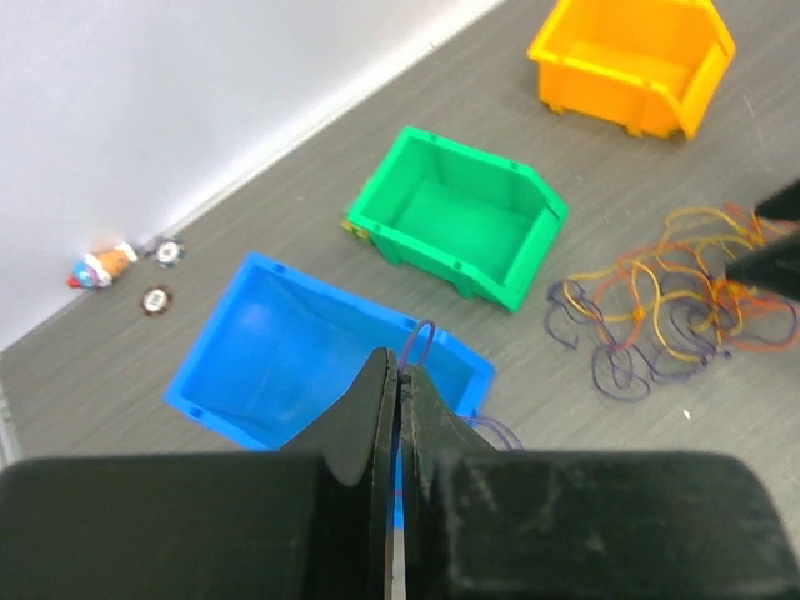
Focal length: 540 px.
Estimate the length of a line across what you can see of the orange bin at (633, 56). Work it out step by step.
Actual size: about 18.9 cm
Opposite edges: (539, 69), (726, 69)
Size in the image = 726 - 539 = 187 px
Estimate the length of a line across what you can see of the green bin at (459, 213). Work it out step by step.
Actual size: about 18.5 cm
Opposite edges: (374, 175), (546, 254)
Size in the image = sqrt((546 - 374)^2 + (254 - 175)^2) = 189 px
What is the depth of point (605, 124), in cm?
59.3
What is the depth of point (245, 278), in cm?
48.5
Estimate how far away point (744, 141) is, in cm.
55.1
